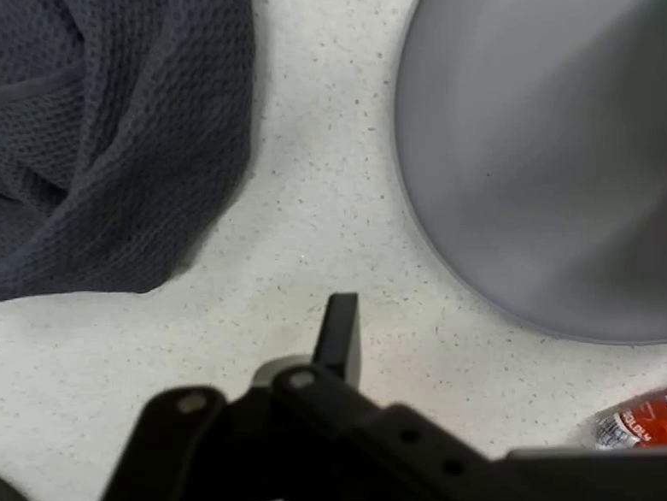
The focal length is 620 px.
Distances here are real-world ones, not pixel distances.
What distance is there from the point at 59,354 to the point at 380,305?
8.44 inches

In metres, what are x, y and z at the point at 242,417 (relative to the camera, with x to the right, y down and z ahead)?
(-0.016, 0.030, 0.115)

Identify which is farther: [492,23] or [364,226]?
[364,226]

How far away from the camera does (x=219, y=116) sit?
0.975ft

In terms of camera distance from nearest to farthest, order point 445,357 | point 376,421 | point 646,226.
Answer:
point 376,421 < point 646,226 < point 445,357

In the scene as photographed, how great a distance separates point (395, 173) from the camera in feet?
1.102

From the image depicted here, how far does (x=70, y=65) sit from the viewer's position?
0.930 ft

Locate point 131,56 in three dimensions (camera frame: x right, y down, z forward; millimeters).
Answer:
(-87, -84, 284)

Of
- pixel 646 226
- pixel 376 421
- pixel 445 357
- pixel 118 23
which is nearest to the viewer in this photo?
pixel 376 421

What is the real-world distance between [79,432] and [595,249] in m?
0.369

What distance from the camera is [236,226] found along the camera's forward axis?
1.201ft

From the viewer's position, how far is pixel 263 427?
0.112 metres

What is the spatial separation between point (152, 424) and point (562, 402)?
0.345m

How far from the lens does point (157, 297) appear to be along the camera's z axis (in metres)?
0.398

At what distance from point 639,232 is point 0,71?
322mm

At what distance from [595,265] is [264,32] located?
0.713 ft

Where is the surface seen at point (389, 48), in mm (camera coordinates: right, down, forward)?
(28, -100, 307)

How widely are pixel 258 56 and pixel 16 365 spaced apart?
0.889 feet

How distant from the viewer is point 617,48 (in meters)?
0.286

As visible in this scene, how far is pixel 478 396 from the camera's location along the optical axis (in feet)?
1.308

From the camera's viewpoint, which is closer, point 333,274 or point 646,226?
point 646,226

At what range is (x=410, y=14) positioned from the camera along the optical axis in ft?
0.927

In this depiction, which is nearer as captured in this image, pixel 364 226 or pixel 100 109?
pixel 100 109
